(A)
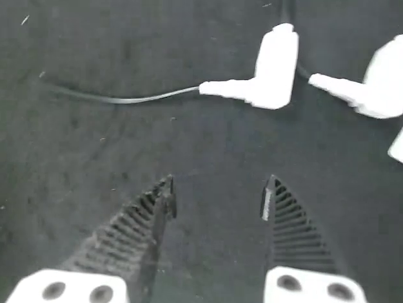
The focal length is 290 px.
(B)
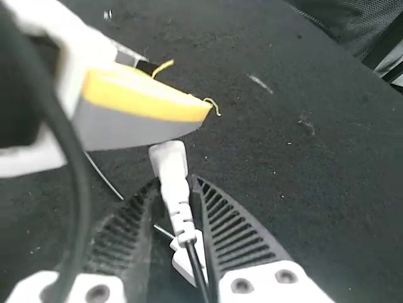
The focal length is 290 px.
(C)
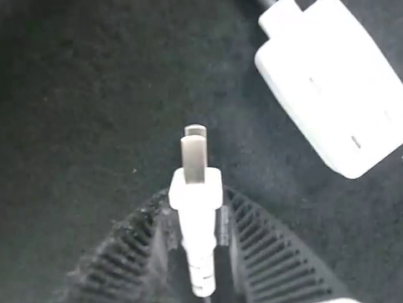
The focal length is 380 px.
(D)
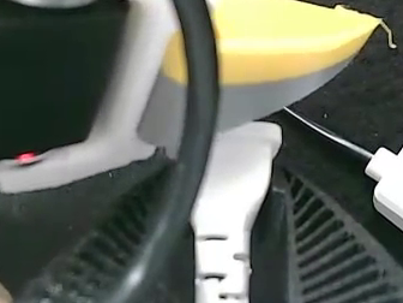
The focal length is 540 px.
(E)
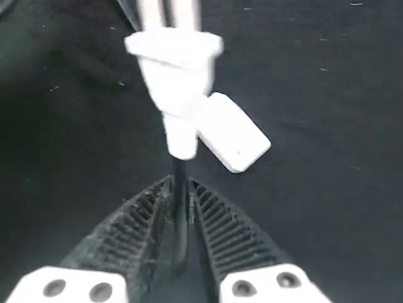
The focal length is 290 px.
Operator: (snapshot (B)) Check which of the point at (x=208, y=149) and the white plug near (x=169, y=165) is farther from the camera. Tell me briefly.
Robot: The point at (x=208, y=149).
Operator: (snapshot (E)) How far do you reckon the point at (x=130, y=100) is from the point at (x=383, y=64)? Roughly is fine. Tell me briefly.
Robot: Straight line: 8 inches.
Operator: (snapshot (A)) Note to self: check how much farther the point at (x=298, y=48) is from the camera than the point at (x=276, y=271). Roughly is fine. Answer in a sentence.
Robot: My estimate is 6 inches.
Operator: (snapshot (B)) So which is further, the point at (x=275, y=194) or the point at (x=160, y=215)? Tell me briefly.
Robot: The point at (x=275, y=194), I'd say.
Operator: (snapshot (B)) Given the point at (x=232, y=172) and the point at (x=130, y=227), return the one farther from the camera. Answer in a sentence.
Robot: It would be the point at (x=232, y=172).
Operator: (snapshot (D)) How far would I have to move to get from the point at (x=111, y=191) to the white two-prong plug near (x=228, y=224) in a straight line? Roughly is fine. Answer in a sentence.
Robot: I get 4 inches.
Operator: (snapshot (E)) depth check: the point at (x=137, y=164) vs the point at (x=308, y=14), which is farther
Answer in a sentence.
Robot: I think the point at (x=308, y=14).
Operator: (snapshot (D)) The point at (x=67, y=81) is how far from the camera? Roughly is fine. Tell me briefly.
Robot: 3 inches.
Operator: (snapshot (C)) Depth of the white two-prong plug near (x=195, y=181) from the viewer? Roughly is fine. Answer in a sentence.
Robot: It's about 5 inches away.
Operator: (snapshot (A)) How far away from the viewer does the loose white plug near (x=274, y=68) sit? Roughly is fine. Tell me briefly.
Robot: Around 8 inches.
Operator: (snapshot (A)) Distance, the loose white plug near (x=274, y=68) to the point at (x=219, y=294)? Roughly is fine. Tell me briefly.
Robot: 7 inches or so.
